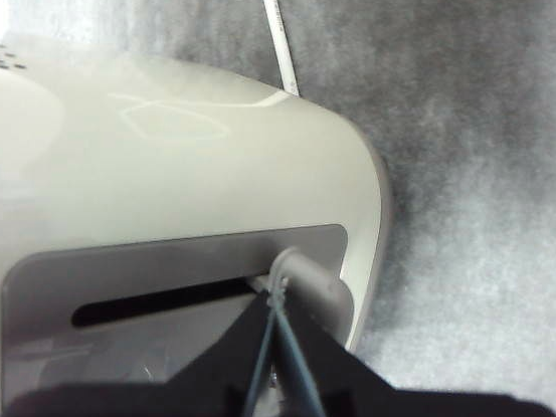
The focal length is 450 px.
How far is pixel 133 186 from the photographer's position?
10.8cm

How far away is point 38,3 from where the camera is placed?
55.9 cm

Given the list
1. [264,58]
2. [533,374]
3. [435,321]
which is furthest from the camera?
[264,58]

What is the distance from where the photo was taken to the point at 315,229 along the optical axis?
0.147m

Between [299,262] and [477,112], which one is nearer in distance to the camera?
[299,262]

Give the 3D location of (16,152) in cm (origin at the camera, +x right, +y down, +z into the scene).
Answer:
(-5.3, -1.2, 9.4)

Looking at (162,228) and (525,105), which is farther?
(525,105)

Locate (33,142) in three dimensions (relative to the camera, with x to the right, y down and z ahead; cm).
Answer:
(-5.2, -1.4, 9.8)

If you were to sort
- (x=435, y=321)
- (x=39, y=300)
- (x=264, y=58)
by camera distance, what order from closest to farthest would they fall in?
(x=39, y=300) < (x=435, y=321) < (x=264, y=58)

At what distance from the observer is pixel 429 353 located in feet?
0.610

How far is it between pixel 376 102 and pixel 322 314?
0.348ft

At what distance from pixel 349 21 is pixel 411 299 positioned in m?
0.125

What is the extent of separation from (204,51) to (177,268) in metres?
0.208

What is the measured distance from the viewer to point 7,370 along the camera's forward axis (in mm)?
96

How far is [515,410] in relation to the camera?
0.184ft

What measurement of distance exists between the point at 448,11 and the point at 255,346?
14.4 centimetres

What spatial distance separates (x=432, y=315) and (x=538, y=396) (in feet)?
0.146

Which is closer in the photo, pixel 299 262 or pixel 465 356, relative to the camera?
pixel 299 262

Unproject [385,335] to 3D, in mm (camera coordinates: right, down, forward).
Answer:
(48, 56, 201)

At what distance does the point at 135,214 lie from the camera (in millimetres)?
107

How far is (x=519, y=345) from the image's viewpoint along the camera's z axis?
0.160m

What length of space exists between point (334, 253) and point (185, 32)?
21.5 centimetres

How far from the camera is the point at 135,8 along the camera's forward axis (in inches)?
14.05
